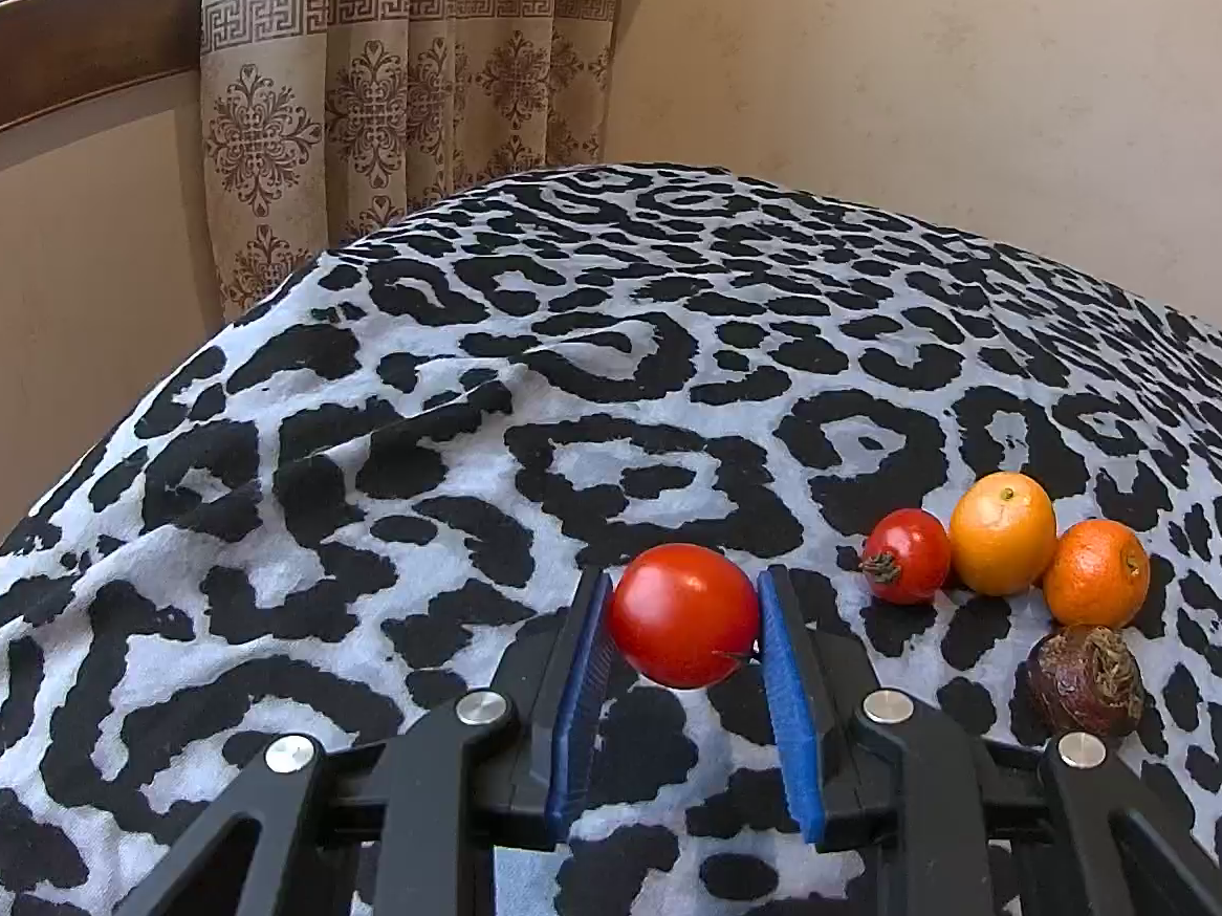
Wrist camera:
Operator: How far would I have to move to get from the black-and-white leopard print sheet located at column 542, row 378 to the small red tomato-like fruit located at column 681, row 610 in a straight line?
Robot: The black-and-white leopard print sheet located at column 542, row 378 and the small red tomato-like fruit located at column 681, row 610 sit about 14.4 cm from each other.
Operator: Could you estimate how far the dark wrinkled fruit located at column 1084, row 672 is from the camera?
Robot: The range from the camera to the dark wrinkled fruit located at column 1084, row 672 is 14.6 cm.
Operator: Identify whichever of the black-and-white leopard print sheet located at column 542, row 378 and the orange located at column 1002, row 530 lies farther from the camera.
Robot: Of the black-and-white leopard print sheet located at column 542, row 378 and the orange located at column 1002, row 530, the one with the larger depth is the black-and-white leopard print sheet.
Operator: From this photo, how wide is the small red tomato-like fruit located at column 681, row 610?
Robot: The width of the small red tomato-like fruit located at column 681, row 610 is 2.7 cm.
